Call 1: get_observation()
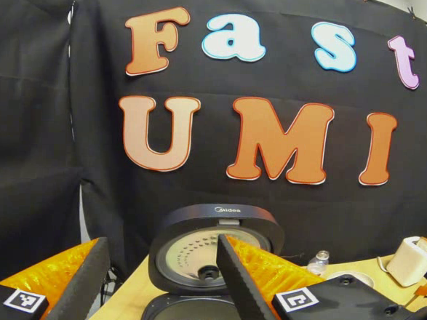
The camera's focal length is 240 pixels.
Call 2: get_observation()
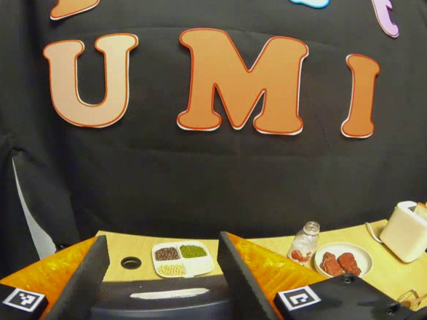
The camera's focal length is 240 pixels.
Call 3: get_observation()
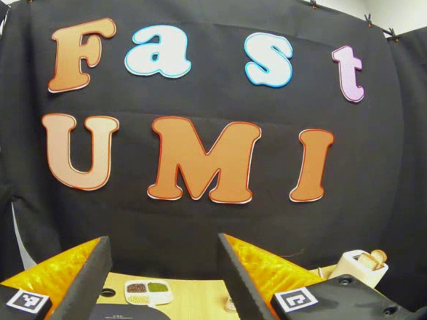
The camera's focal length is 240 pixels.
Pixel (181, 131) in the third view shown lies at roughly 0.740 meters from the camera.
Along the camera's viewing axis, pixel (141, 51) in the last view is 0.700 meters out.
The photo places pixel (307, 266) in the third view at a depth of 0.861 meters.
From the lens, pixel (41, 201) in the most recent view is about 0.789 meters away.
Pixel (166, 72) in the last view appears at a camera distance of 0.720 meters.
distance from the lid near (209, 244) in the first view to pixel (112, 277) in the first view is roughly 1.082 meters
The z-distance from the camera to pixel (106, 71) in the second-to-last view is 0.549 meters.
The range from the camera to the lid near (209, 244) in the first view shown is 0.372 meters.
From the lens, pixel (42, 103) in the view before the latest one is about 0.610 meters away.
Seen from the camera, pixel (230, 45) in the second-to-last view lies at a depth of 0.544 meters.
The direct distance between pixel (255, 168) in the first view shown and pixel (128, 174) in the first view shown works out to 0.511 meters.
